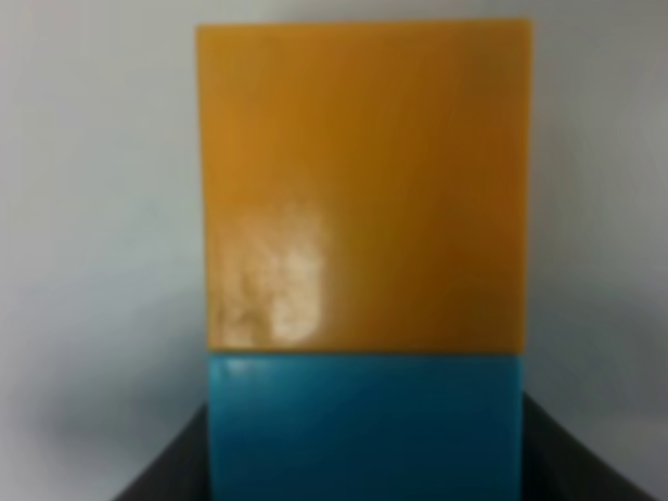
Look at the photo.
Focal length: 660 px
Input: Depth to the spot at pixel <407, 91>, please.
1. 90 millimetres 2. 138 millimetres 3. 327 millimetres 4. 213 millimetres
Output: 1
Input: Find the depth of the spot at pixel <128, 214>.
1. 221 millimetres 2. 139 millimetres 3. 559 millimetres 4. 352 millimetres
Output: 2
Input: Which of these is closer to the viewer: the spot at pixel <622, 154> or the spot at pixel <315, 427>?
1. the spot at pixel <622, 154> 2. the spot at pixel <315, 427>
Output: 2
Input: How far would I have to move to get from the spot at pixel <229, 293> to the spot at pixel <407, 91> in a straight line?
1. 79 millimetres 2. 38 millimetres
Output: 2
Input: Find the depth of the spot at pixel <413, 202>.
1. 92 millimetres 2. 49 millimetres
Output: 1
